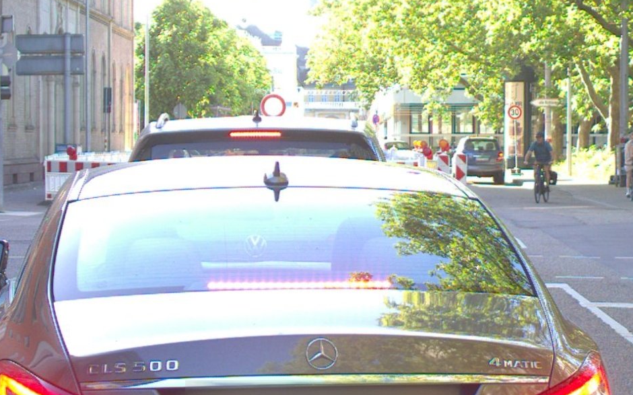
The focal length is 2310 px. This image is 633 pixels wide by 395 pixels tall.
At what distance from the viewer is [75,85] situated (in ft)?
229

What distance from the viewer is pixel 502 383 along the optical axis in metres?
5.75

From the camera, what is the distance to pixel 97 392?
5.73 m

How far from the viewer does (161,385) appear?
5679 millimetres
